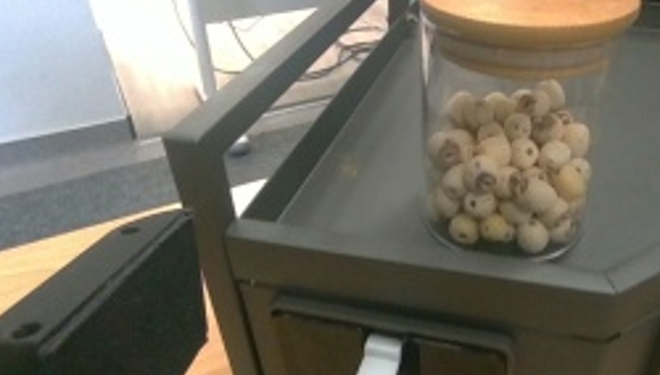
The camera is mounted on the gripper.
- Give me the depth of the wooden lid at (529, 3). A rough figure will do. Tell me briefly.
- The wooden lid at (529, 3) sits about 16 cm away.
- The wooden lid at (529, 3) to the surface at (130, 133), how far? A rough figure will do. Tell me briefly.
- They're about 169 cm apart.
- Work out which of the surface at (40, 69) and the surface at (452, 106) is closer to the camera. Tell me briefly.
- That's the surface at (452, 106).
